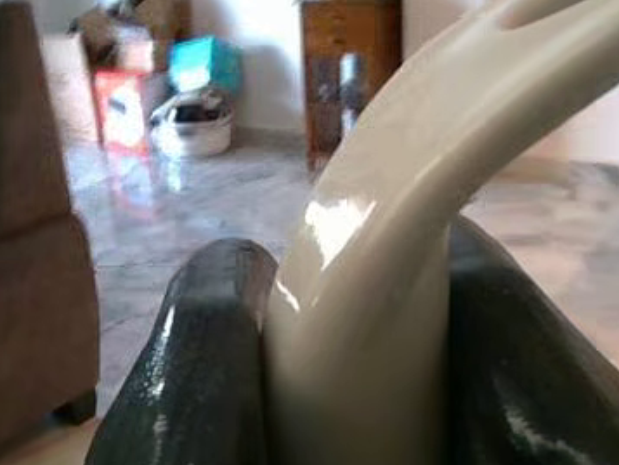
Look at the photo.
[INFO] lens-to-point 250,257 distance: 8.7 centimetres
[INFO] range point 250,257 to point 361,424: 2.8 centimetres
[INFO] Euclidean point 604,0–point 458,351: 3.4 centimetres
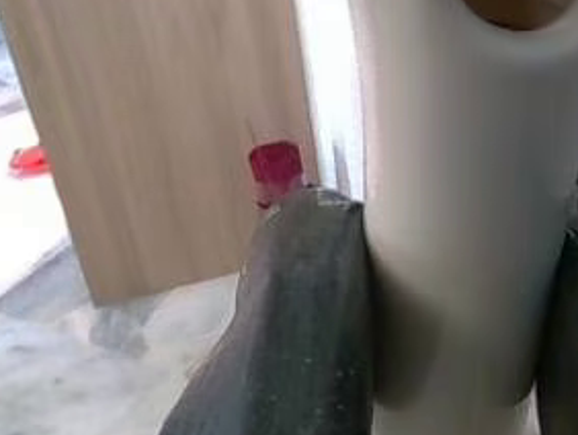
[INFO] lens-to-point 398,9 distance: 6.3 centimetres
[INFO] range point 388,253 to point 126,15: 120.1 centimetres
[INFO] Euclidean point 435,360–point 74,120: 126.8 centimetres
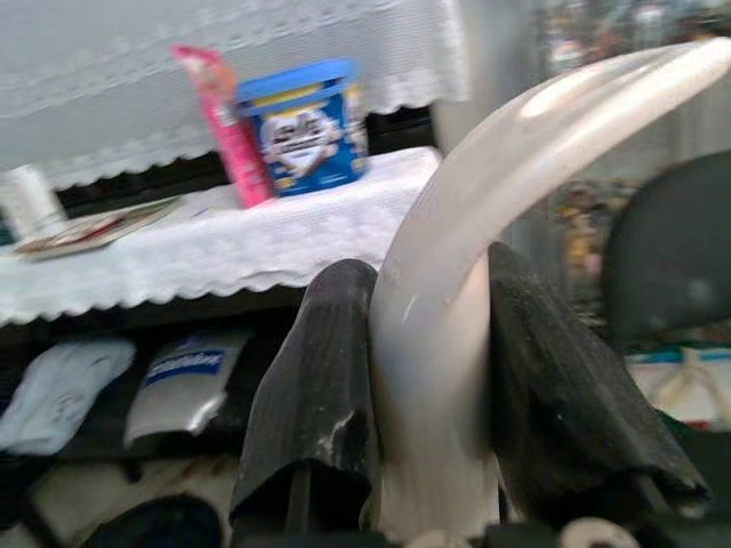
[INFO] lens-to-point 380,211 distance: 60.0 centimetres
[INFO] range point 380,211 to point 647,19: 62.8 centimetres
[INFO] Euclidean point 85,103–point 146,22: 22.0 centimetres
